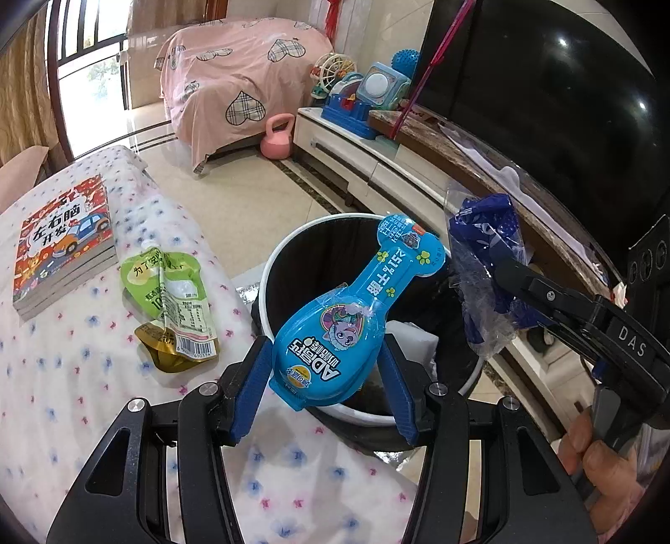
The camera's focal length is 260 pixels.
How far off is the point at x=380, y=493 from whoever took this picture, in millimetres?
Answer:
128
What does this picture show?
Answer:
A black gripper holds a blue package over a lined trash bin in a home, beside a patterned cloth with a book and a green pouch on it, while a second gripper holds a crumpled blue and clear wrapper.
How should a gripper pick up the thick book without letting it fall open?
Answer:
Grip it firmly across the spine, keeping it closed.
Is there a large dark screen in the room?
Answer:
Yes, a large dark screen stands above the cabinet.
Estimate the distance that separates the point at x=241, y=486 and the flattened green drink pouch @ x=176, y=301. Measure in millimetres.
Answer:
145
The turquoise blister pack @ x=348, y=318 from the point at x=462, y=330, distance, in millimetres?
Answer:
167
